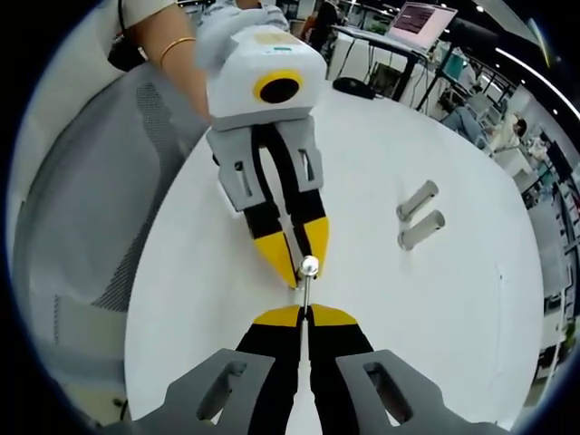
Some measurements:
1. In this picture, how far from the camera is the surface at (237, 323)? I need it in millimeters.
150 millimeters from the camera.
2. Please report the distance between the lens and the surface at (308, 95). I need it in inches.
That's 3.7 inches.
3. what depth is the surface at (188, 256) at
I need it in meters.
It's roughly 0.170 meters from the lens.
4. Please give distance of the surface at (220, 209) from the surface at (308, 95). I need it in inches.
6.0 inches or so.
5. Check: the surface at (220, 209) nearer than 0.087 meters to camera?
No.
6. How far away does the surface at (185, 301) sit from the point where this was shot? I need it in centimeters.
I'd estimate 15.0 centimeters.
